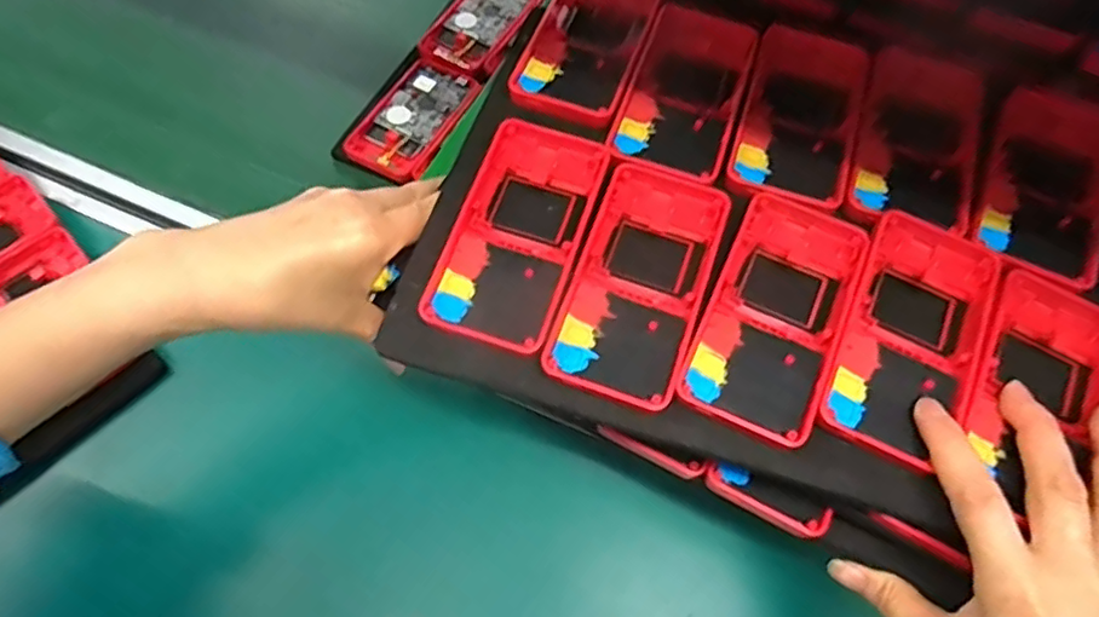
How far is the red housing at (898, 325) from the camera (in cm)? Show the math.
Endpoints: (950, 232), (882, 452)
Actual size ≈ 11.2 cm
Size in pixels = √((950 − 882)² + (452 − 232)²) = 230 px
Focal length ≈ 700 px
Distance = focal length × actual size / size in pixels = 700 × 11.2 / 230 = 34.1 cm
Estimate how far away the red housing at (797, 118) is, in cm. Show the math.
Endpoints: (815, 35), (782, 195)
Actual size ≈ 9.2 cm
Size in pixels = √((815 − 782)² + (195 − 35)²) = 163 px
Distance = focal length × actual size / size in pixels = 700 × 9.2 / 163 = 39.5 cm
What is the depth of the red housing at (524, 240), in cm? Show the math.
Endpoints: (554, 130), (475, 339)
Actual size ≈ 11.4 cm
Size in pixels = √((554 − 475)² + (339 − 130)²) = 223 px
Distance = focal length × actual size / size in pixels = 700 × 11.4 / 223 = 35.8 cm
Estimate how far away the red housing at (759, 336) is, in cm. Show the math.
Endpoints: (818, 211), (736, 426)
Actual size ≈ 11.2 cm
Size in pixels = √((818 − 736)² + (426 − 211)²) = 230 px
Distance = focal length × actual size / size in pixels = 700 × 11.2 / 230 = 34.1 cm
